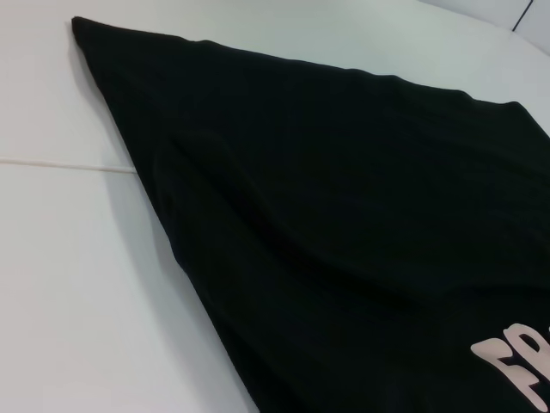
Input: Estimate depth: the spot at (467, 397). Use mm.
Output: 241
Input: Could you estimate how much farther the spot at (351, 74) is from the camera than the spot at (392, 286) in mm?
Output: 235
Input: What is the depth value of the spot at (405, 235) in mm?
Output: 344
